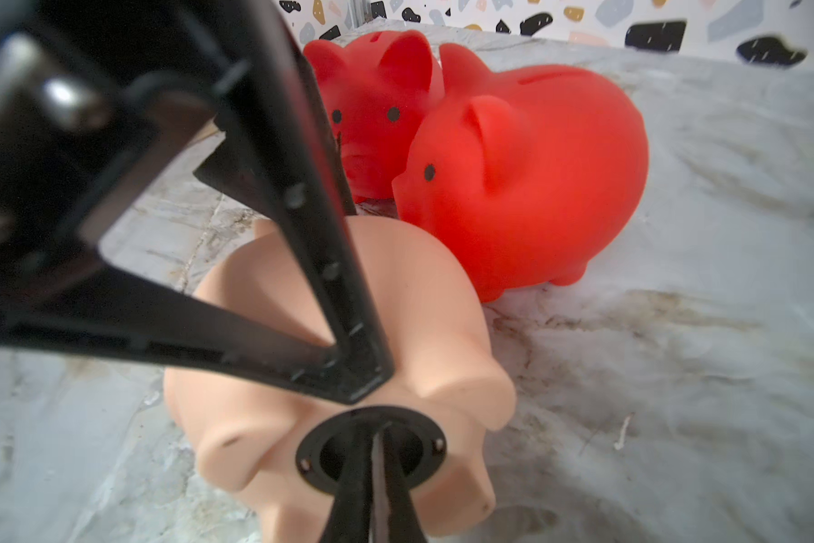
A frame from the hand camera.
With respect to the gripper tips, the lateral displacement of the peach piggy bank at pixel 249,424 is 2.8 cm left.
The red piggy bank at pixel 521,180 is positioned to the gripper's right.
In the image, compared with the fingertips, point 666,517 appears lower.
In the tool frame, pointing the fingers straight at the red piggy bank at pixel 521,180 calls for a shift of 5.7 cm right and 6.3 cm up.
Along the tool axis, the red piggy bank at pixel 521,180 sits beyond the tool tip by 5.9 cm.
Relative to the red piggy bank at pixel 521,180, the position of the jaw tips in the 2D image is lower.
